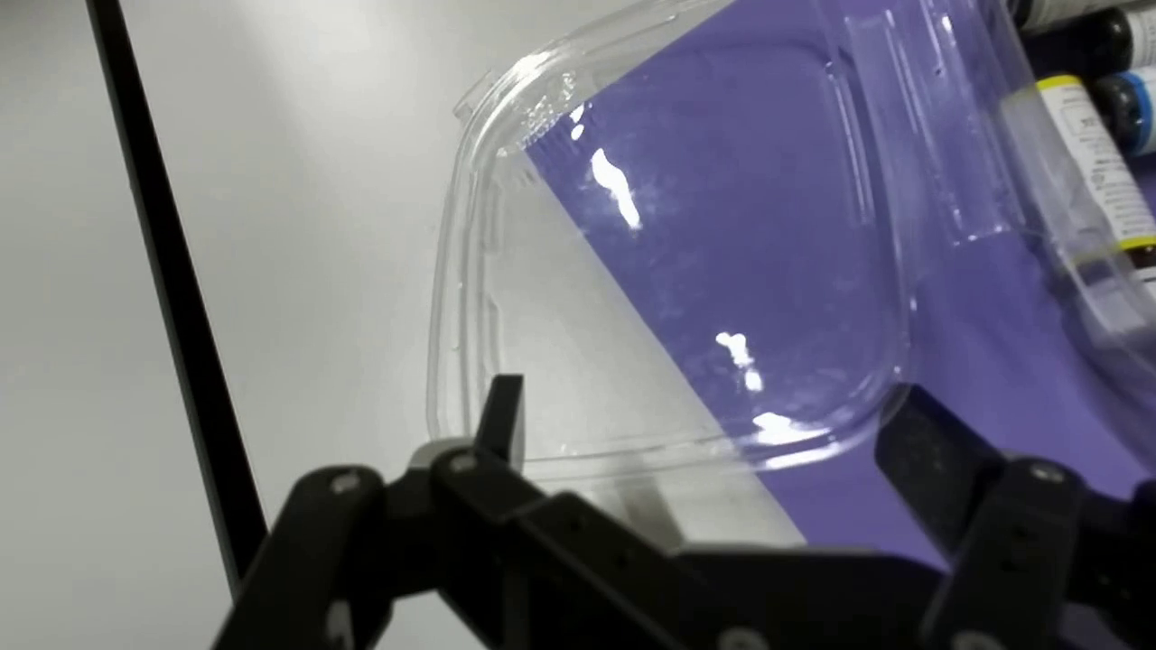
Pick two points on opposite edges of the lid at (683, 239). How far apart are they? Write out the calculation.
Real span ≈ 17.8 cm
Endpoints: (442, 239), (966, 239)
Apparent span = 966 − 442 = 524 px
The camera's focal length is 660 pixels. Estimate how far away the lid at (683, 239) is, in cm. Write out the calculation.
Distance = focal length × real span ÷ apparent span = 660 × 17.8 ÷ 524 = 22.4 cm
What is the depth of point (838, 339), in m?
0.201
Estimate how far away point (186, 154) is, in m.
0.313
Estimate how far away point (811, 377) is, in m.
0.199
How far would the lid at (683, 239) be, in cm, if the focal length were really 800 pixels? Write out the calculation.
Distance = focal length × real span ÷ apparent span = 800 × 17.8 ÷ 524 = 27.2 cm
